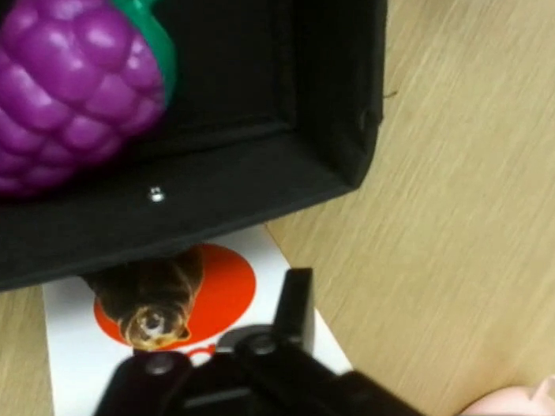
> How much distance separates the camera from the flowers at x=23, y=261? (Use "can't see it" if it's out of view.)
can't see it
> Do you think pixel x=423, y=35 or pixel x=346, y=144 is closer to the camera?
Pixel x=346, y=144.
